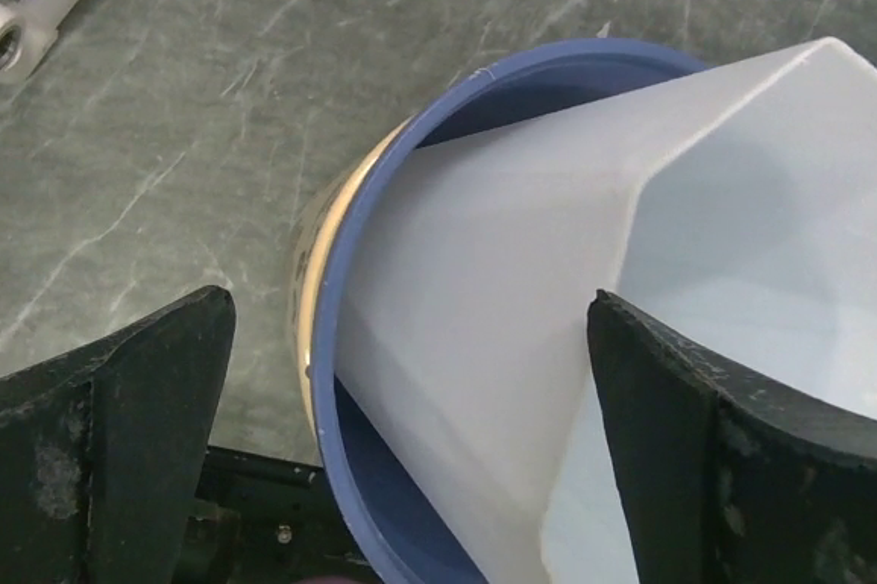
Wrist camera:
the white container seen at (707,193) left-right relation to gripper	Right
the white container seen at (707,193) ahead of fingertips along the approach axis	10.9 centimeters
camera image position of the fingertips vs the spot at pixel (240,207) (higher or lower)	Lower
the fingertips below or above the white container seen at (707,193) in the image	Below
